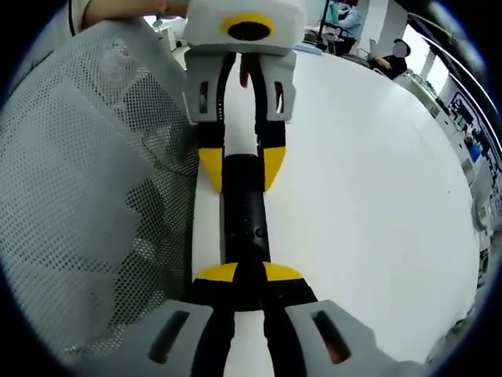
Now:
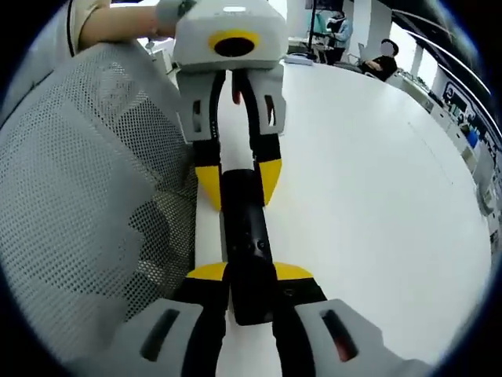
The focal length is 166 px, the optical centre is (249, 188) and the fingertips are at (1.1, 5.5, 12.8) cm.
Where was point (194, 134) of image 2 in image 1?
[199, 115]
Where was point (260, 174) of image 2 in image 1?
[263, 160]
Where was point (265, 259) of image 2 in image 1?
[263, 248]
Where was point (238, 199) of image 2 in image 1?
[240, 183]
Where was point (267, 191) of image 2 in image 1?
[269, 177]
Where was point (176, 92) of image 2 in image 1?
[182, 71]
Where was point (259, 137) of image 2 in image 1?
[265, 122]
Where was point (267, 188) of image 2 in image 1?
[268, 174]
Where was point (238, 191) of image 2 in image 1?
[240, 175]
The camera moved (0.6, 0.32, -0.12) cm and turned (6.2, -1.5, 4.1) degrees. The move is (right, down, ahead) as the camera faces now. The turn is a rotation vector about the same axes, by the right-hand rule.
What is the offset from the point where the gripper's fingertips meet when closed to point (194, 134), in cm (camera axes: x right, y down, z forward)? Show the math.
In image 1: (199, 115)
Lens distortion: small
With the camera's turn undone = (199, 115) rotated by (-6.2, 1.5, -4.1) degrees = (201, 139)
Disparity in x = 201 - 194 = 7 px, too small to triangulate
Estimated depth: about 13.3 cm
Right of the camera: about -4.8 cm
Down from the camera: about -4.7 cm
Offset = (right, down, depth) - fingertips = (-4.8, -4.7, 13.3) - (1.1, 5.5, 12.8) = (-5.9, -10.2, 0.5) cm
Between the fingers? no
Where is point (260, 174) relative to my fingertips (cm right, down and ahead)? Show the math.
In image 1: (263, 160)
Lens distortion: small
With the camera's turn undone = (263, 160) rotated by (-6.2, 1.5, -4.1) degrees = (266, 177)
Disparity in x = 266 - 260 = 6 px, too small to triangulate
Estimated depth: about 15.3 cm
Right of the camera = (x - centre x) * depth / focal length = (260 - 249) * 15.3 / 166 = 1.0 cm
Down from the camera = (y - centre y) * depth / focal length = (174 - 188) * 15.3 / 166 = -1.3 cm
Offset = (right, down, depth) - fingertips = (1.0, -1.3, 15.3) - (1.1, 5.5, 12.8) = (-0.1, -6.8, 2.5) cm
Between the fingers? no
